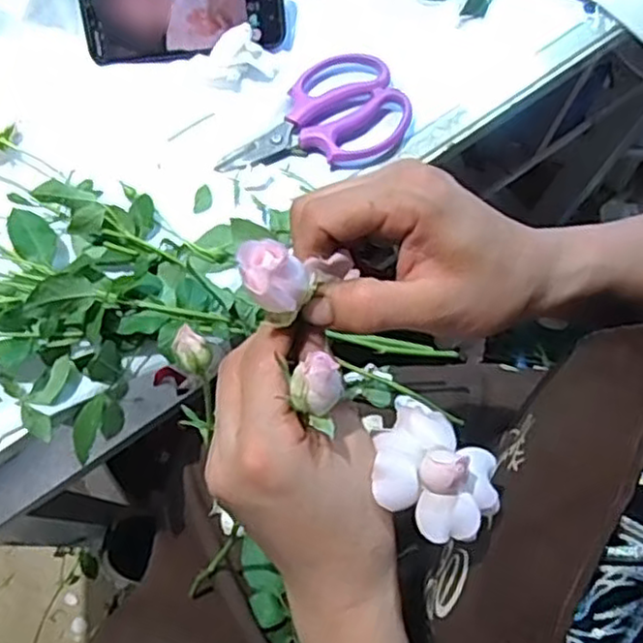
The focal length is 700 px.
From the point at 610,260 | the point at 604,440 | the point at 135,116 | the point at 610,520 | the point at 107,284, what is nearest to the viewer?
the point at 610,520

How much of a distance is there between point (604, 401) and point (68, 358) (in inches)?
14.02

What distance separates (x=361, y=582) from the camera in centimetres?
27.0

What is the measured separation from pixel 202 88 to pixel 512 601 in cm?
45.3

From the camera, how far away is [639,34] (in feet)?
1.981

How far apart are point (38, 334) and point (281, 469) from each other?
0.955 ft

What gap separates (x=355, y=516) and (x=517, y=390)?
0.285 metres

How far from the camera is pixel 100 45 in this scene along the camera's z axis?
0.557 metres

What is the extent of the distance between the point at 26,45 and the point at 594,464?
533 millimetres

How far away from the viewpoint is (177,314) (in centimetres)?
48.5

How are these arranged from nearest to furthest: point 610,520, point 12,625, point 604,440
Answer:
point 610,520 < point 604,440 < point 12,625

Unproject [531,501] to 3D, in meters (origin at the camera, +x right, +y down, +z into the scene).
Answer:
(0.083, 0.071, 0.282)

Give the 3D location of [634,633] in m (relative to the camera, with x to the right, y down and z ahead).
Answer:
(0.096, 0.096, 0.220)

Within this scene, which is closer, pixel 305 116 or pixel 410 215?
pixel 410 215

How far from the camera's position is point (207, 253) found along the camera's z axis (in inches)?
20.33

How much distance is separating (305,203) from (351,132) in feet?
0.985

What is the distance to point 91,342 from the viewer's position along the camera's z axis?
1.581 feet

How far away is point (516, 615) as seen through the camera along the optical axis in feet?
0.818

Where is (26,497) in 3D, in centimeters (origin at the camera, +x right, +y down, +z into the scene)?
(-26.9, 16.0, 62.1)

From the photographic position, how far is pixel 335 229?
268 millimetres

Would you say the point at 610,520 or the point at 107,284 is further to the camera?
the point at 107,284

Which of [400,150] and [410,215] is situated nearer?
[410,215]

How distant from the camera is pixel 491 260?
27.6 cm
